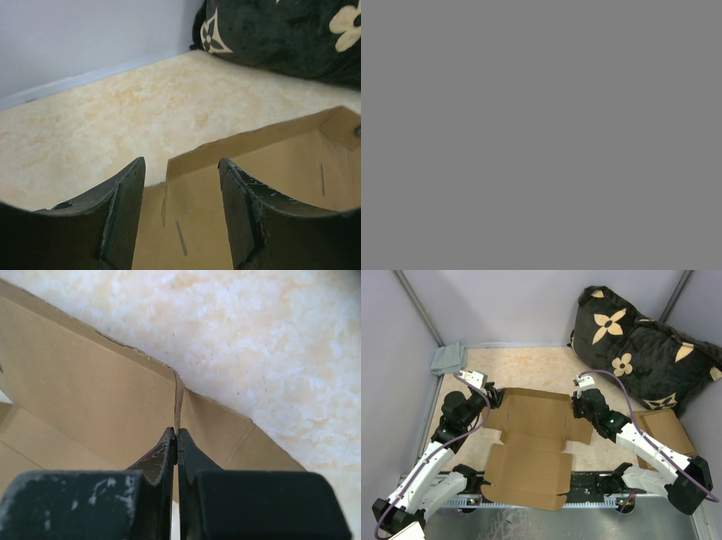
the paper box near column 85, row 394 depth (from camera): 252 millimeters
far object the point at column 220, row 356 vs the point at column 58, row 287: The point at column 58, row 287
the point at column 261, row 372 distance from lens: 312 millimeters
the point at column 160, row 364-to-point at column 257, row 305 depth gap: 119 millimeters
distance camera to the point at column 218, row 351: 324 millimeters
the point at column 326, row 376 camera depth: 301 millimeters
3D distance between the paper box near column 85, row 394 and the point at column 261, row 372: 235 millimeters
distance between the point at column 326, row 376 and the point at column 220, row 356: 147 millimeters
